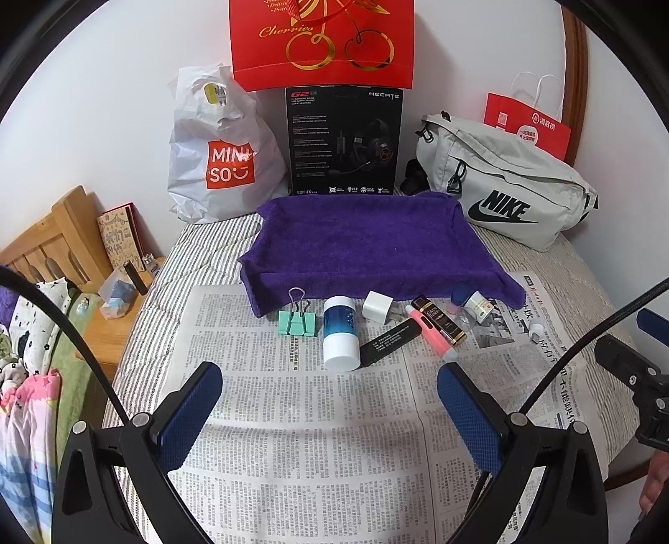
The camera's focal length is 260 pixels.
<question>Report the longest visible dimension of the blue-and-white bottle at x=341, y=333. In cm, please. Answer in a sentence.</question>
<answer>The actual length of the blue-and-white bottle at x=341, y=333 is close to 8.0 cm.</answer>
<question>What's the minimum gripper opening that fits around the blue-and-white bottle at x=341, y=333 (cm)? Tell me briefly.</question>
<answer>For the blue-and-white bottle at x=341, y=333, the width is 3.5 cm.</answer>
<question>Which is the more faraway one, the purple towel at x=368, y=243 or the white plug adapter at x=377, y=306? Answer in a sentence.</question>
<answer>As for the purple towel at x=368, y=243 and the white plug adapter at x=377, y=306, the farther away is the purple towel.</answer>
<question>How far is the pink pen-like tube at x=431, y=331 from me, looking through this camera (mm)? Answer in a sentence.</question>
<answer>The pink pen-like tube at x=431, y=331 appears at a camera distance of 267 mm.</answer>
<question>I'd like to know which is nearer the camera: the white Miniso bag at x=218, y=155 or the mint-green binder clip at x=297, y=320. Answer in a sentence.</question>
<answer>Between the mint-green binder clip at x=297, y=320 and the white Miniso bag at x=218, y=155, the nearer to the camera turns out to be the mint-green binder clip.</answer>
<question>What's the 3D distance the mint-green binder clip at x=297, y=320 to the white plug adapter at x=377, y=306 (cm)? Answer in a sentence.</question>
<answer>A straight line from the mint-green binder clip at x=297, y=320 to the white plug adapter at x=377, y=306 would be 9.0 cm long.</answer>
